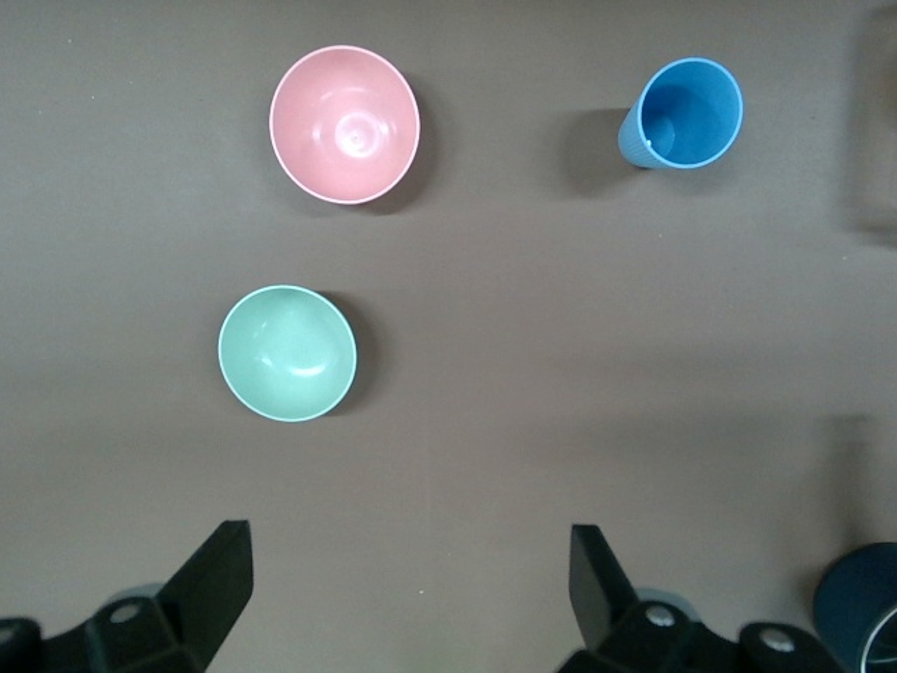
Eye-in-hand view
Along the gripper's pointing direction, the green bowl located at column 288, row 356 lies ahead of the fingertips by 42 centimetres.
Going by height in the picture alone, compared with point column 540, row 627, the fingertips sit higher.
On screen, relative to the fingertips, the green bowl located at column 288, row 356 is higher.
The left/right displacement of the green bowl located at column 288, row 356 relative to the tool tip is 16 centimetres left.
